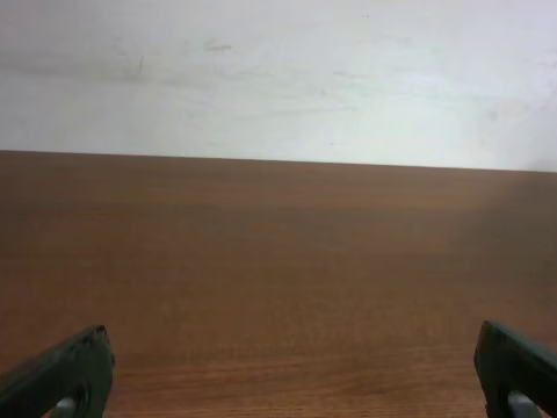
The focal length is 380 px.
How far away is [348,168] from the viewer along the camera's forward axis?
2.043 ft

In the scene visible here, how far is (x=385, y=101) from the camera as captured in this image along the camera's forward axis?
1.965 feet

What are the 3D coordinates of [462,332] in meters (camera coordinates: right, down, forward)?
(0.164, 0.111, 0.327)

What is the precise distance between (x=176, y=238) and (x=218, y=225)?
52 mm

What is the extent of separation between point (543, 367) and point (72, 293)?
364 mm

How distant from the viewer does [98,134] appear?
0.601 meters

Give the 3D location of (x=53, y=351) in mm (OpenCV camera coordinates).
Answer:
(-46, 29, 79)

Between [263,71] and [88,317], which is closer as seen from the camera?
[88,317]

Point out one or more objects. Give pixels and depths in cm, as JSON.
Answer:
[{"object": "white wall", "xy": [296, 70], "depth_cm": 56.9}]

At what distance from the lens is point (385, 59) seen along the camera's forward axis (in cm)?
56.8

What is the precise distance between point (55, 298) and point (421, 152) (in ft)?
1.866

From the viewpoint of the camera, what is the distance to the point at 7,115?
22.82 inches

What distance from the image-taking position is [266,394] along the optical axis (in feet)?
0.878

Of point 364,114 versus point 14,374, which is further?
point 364,114

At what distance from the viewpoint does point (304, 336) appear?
1.034ft

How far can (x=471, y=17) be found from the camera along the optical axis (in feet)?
1.791

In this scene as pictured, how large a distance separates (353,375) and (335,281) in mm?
107

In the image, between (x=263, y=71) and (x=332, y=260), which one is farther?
(x=263, y=71)
